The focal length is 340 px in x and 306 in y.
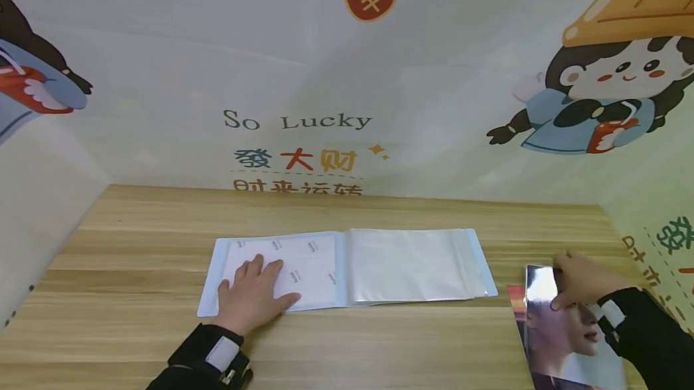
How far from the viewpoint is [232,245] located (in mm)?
615

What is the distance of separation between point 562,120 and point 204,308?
62.6cm

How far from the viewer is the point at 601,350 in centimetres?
48.9

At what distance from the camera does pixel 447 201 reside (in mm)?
696

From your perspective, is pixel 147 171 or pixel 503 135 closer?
pixel 503 135

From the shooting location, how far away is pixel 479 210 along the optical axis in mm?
680

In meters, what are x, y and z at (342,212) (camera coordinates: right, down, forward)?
(-0.008, 0.035, 0.658)

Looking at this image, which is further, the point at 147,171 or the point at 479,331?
the point at 147,171

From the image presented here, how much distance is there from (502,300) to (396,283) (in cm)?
17.8

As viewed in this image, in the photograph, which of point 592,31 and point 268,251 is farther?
point 268,251

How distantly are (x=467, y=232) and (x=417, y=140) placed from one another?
23.0 centimetres

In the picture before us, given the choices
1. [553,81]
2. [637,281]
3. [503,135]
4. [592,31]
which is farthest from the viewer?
[637,281]

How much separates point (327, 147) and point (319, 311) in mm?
287

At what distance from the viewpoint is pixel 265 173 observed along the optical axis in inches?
25.64

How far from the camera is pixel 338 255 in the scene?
592 mm

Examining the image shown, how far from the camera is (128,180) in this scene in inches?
25.74

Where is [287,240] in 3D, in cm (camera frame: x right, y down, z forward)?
(-10.2, 8.7, 61.9)

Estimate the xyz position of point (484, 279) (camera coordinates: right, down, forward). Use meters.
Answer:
(0.233, 0.160, 0.570)

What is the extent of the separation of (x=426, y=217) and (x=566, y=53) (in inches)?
14.86

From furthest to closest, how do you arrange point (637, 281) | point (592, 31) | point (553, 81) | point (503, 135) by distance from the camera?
point (637, 281)
point (503, 135)
point (553, 81)
point (592, 31)

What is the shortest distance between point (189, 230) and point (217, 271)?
0.104m

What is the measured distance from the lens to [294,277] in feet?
1.900

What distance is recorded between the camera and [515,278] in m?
0.577
